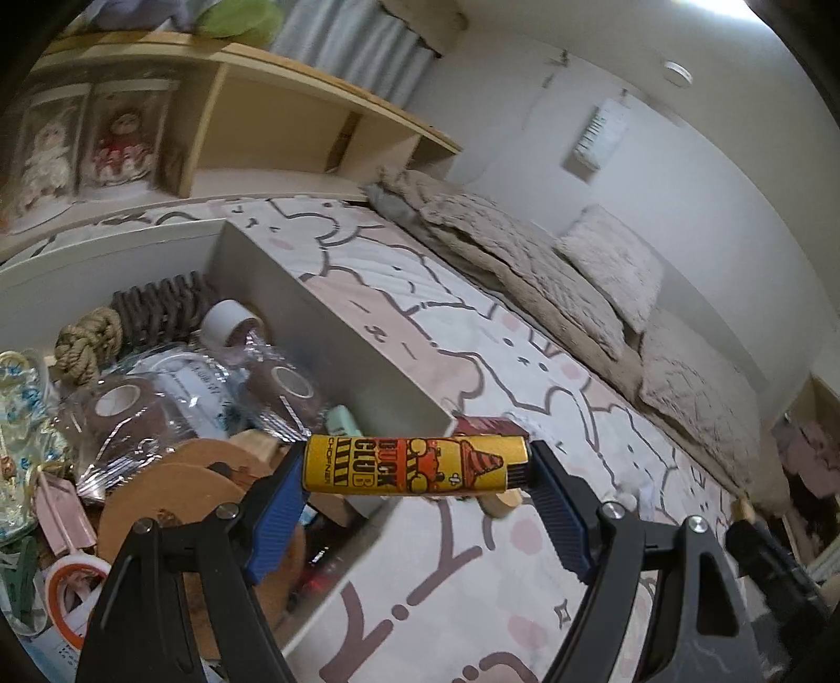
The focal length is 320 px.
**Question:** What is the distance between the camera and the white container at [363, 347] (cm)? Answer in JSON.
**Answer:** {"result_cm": 21.5}

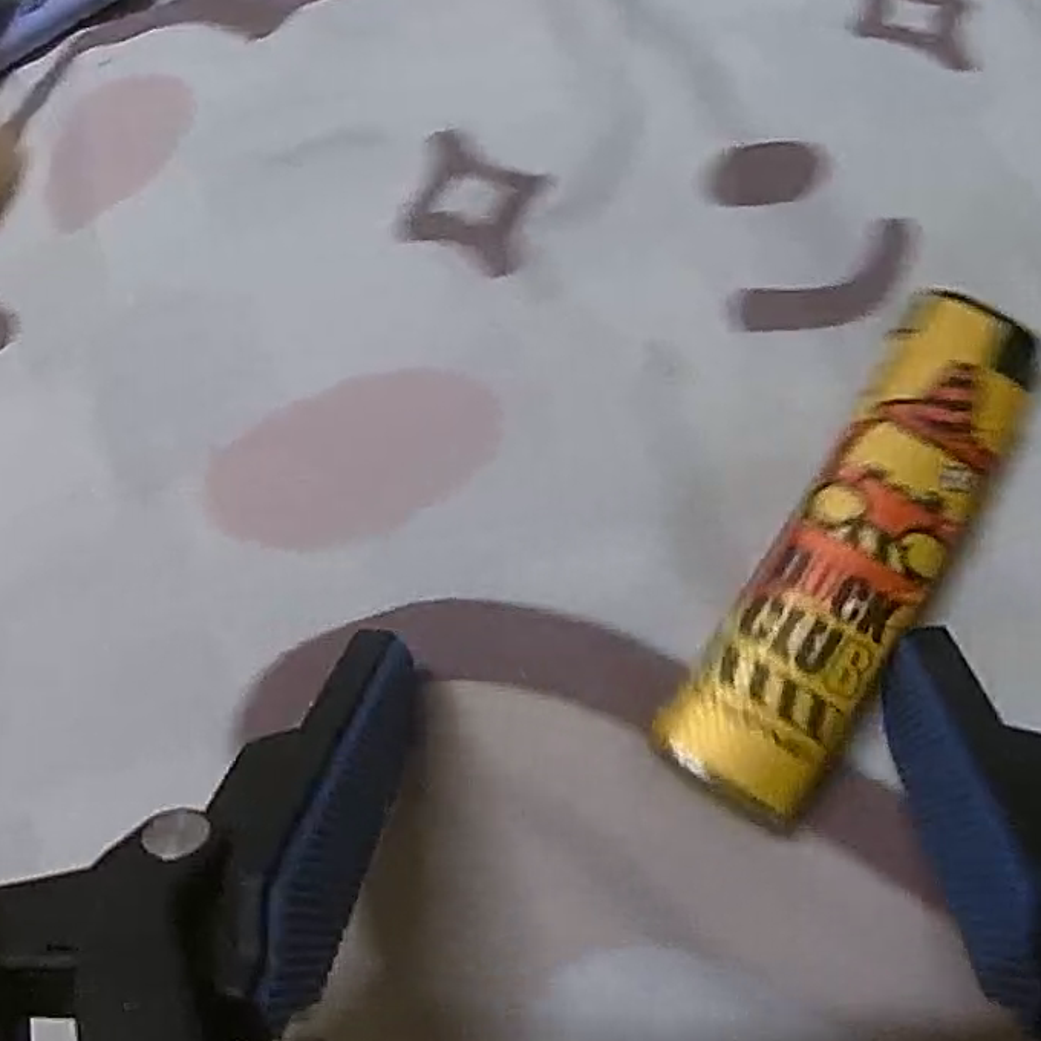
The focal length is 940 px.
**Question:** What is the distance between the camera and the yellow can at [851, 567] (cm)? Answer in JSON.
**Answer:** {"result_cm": 11.7}

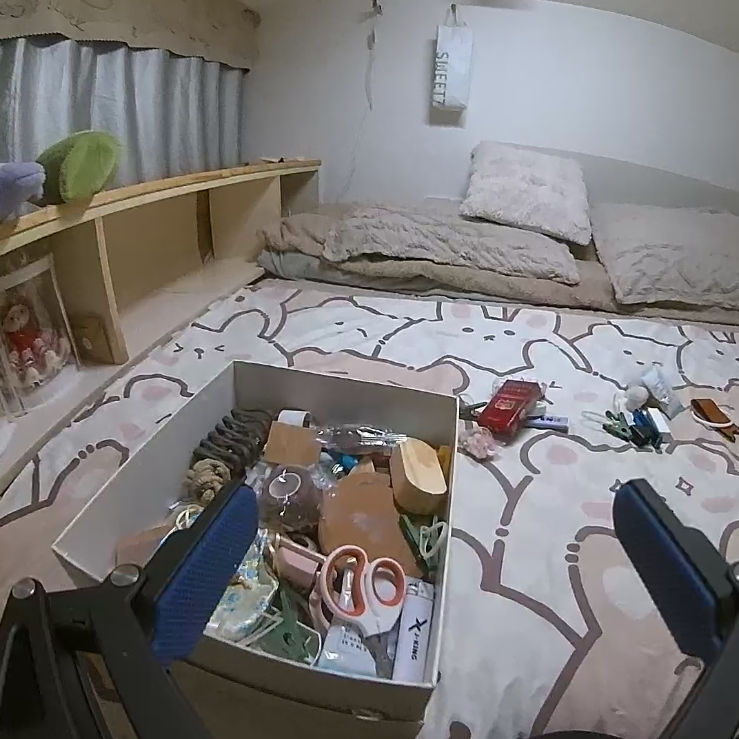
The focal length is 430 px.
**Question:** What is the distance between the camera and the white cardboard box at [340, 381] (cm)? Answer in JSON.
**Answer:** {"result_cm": 44.7}

